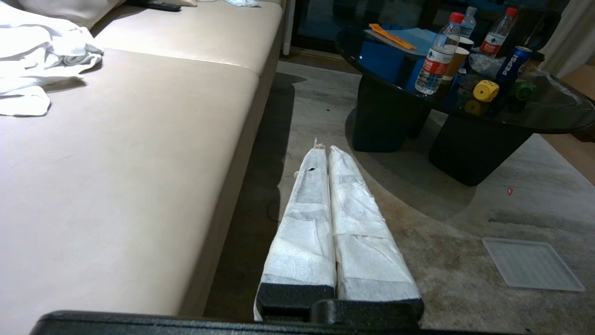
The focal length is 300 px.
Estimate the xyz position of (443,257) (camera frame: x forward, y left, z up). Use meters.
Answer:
(0.986, -0.480, -0.273)

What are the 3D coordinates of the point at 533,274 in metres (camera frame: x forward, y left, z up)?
(0.985, -0.779, -0.331)

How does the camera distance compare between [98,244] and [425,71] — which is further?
[425,71]

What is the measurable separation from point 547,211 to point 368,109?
871mm

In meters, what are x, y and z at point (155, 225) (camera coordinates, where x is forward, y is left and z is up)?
(0.398, 0.187, -0.068)

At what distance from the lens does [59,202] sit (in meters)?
0.393

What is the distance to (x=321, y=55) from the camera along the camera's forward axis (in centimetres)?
221.7

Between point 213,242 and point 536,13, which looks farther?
point 536,13

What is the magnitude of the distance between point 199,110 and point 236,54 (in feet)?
1.212

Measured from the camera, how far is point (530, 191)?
4.422 feet

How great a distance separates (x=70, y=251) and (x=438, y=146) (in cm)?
133.0

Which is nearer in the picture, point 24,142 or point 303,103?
point 24,142

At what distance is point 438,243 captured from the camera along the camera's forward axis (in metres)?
1.029

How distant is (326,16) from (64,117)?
2.110m

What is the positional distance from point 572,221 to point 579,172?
0.499m

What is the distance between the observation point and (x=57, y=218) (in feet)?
1.232

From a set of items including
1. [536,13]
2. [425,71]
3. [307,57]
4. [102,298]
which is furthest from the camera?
[307,57]

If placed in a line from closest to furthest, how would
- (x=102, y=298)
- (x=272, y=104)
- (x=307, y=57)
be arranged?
(x=102, y=298) → (x=272, y=104) → (x=307, y=57)

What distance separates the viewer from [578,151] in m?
1.732

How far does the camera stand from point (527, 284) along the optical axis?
952mm

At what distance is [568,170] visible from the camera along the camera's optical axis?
5.085 feet

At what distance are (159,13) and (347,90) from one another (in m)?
1.107

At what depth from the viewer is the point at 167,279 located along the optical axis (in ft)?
1.161
